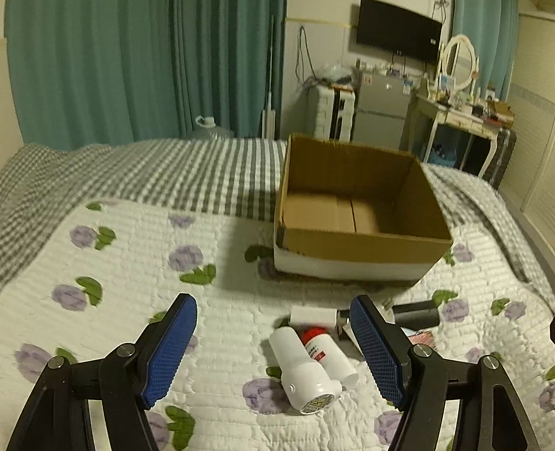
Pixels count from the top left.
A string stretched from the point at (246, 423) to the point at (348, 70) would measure 1.93 m.
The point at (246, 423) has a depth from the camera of 0.18 m.
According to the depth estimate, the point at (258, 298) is 0.31 m from the camera.
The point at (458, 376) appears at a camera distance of 0.06 m.
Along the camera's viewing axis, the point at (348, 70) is 1.55 m out.
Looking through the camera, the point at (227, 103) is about 2.02 m away.
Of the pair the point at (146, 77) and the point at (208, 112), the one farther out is the point at (208, 112).
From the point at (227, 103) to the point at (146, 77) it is 0.79 m.
